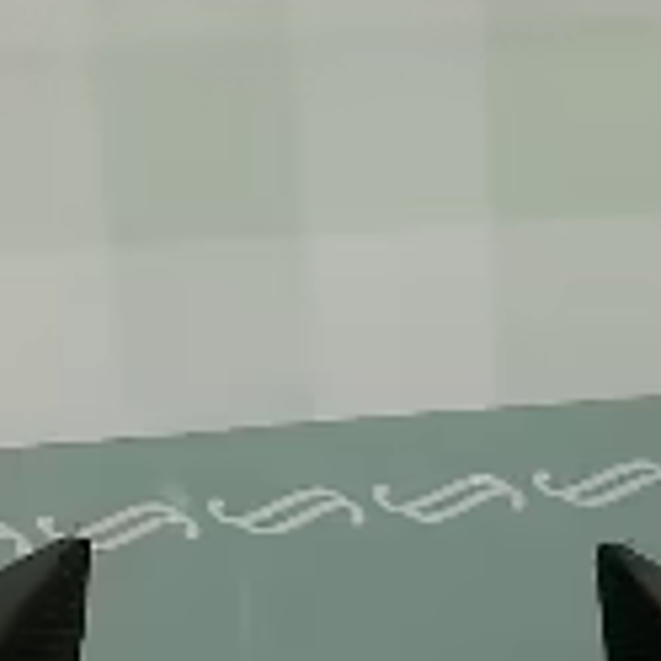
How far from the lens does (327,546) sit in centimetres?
27.4

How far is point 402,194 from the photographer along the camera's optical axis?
268 mm

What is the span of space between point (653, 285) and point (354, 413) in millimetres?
70

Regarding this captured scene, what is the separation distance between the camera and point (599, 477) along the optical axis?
0.910 ft

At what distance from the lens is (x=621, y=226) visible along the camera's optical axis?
10.72 inches

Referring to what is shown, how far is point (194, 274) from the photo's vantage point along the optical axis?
26.7 centimetres

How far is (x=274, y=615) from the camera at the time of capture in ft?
0.901

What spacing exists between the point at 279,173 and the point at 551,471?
8.7 cm

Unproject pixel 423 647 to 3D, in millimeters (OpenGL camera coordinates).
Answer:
(20, -70, -278)

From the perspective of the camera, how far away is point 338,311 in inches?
10.61

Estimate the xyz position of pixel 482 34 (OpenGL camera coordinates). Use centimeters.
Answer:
(3.1, 6.1, -26.6)

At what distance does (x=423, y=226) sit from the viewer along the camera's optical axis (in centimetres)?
26.9

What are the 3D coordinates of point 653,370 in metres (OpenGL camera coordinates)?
(0.070, -0.009, -0.276)

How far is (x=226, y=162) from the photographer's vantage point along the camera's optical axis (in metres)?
0.265

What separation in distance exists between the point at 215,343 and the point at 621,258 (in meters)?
0.088

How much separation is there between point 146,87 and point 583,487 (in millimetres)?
125

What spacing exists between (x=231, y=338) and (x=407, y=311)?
37 mm

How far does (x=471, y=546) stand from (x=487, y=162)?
3.25 inches
